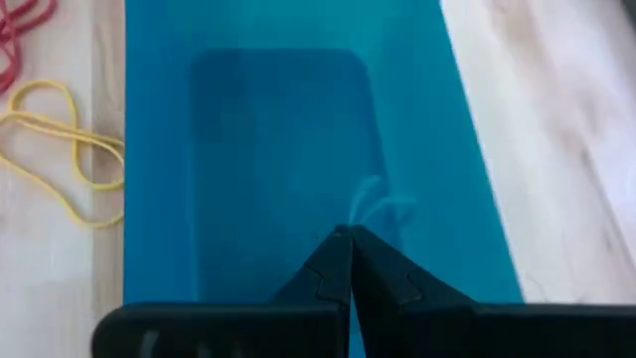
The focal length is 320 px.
depth reading for the surface at (550, 263):
7.6 in
farther item, the surface at (133, 112) vs the surface at (86, 87):
The surface at (86, 87)
the surface at (332, 97) distance from the surface at (484, 190):
4.0 in
Distance (the surface at (54, 36), the surface at (550, 263)):
12.2 in
estimated depth of the surface at (54, 36):
6.7 in
